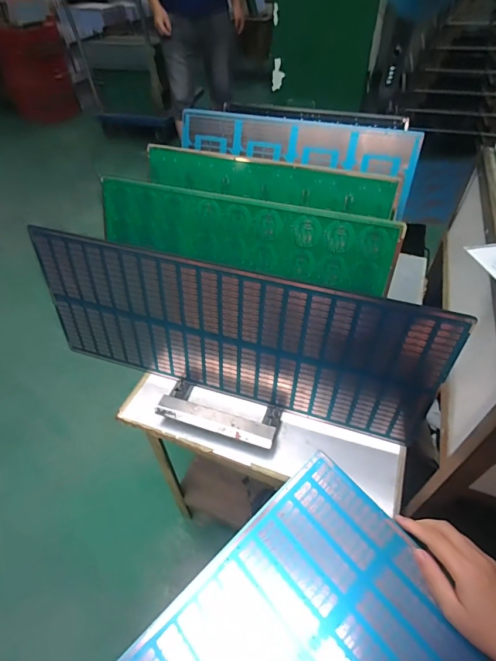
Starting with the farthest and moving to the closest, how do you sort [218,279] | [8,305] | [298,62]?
[298,62], [8,305], [218,279]

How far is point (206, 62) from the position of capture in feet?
6.454

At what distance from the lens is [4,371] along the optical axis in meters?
1.539

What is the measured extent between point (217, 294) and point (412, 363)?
27.2cm

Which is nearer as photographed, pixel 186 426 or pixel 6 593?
pixel 186 426

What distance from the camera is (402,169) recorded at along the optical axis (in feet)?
2.167

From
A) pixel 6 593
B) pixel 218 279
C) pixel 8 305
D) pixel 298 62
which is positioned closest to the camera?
pixel 218 279

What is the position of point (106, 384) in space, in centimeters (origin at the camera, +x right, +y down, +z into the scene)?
(-45.5, 17.3, 121.2)

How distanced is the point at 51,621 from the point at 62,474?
32.5cm

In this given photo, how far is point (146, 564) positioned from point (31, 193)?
2128 millimetres

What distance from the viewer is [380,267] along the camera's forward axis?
531 millimetres

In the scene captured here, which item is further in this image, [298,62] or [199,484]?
[298,62]

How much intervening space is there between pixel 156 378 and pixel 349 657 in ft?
1.613

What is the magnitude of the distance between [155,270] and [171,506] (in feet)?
2.414

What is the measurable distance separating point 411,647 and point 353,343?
323mm

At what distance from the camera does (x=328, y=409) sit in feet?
1.930

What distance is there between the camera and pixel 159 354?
0.640 m

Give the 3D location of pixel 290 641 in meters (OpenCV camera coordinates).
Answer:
(0.044, 0.323, 0.390)

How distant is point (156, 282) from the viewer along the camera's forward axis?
0.543 metres

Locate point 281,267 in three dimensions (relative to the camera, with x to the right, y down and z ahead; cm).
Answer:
(5.1, -9.6, 57.3)

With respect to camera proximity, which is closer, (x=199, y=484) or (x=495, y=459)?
(x=495, y=459)

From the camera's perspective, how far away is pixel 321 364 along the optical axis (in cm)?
53.6

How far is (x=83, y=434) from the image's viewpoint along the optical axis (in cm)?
110.7
